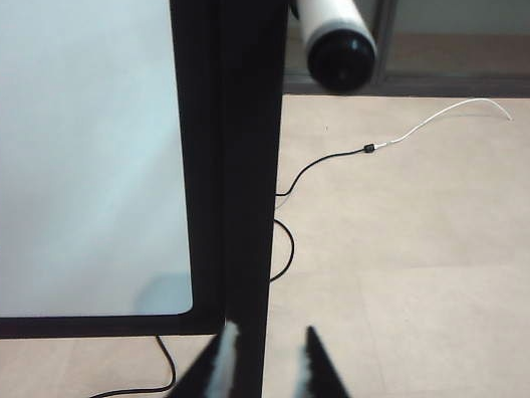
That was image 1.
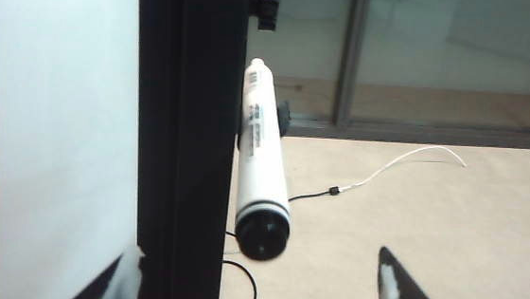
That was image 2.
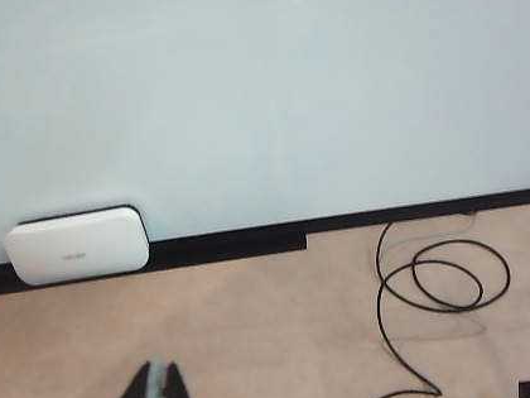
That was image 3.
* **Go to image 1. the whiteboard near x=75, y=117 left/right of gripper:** Left
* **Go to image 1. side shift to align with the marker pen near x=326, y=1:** Right 11 millimeters
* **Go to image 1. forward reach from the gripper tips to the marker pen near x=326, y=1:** 51 millimeters
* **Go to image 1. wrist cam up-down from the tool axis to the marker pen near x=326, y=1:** Up 56 millimeters
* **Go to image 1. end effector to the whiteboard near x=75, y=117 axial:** 76 millimeters
